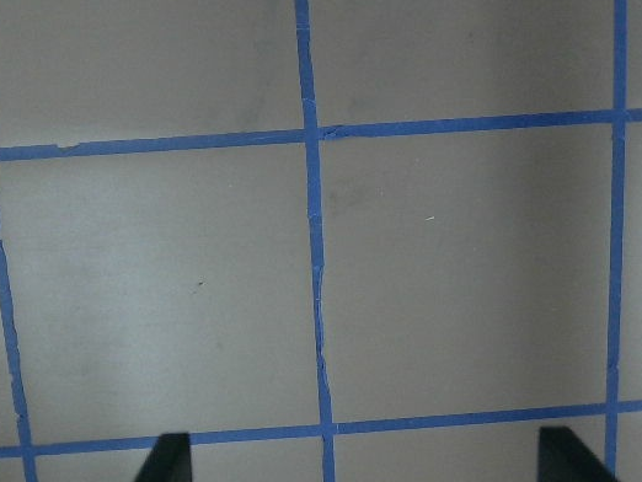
[request] How much more remote from the camera is the spot at column 319, row 213 than the spot at column 587, row 465 in inches? Reply in plain English.
[reply] Around 12.5 inches, I think.
[request] What's the depth to the spot at column 509, row 362 in inches? Reply in plain English.
[reply] It's roughly 18.4 inches from the lens.
[request] How far is the spot at column 219, row 117 from where the picture was taken in inches? Reply in plain English.
[reply] The camera is 16.8 inches from the spot at column 219, row 117.
[request] Give me the depth of the spot at column 353, row 71. In inches, please. Reply in plain English.
[reply] Approximately 16.7 inches.
[request] From the camera, how far is the spot at column 337, row 142 in inches? Reply in plain English.
[reply] Somewhere near 17.0 inches.
[request] distance camera the spot at column 566, row 336
In inches, please. Reply in plain English.
[reply] Estimated at 18.3 inches.
